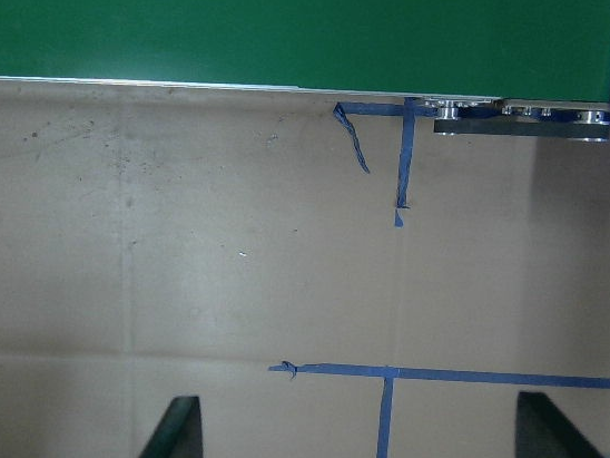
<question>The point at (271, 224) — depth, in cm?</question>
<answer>46.6 cm</answer>
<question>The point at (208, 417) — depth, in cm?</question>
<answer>50.1 cm</answer>
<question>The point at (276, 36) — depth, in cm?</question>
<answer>36.9 cm</answer>
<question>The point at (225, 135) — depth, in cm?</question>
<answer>45.4 cm</answer>
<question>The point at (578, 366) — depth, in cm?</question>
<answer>47.4 cm</answer>
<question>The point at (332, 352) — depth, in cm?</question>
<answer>48.4 cm</answer>
